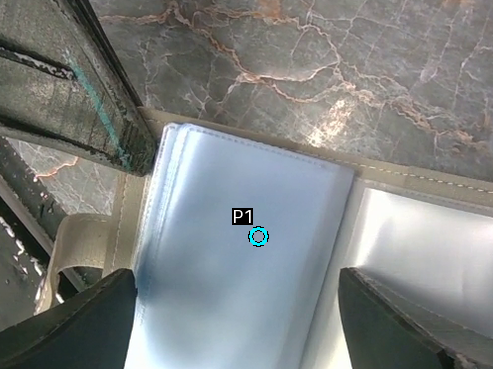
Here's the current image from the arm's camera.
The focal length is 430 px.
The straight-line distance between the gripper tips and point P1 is 0.017 meters.
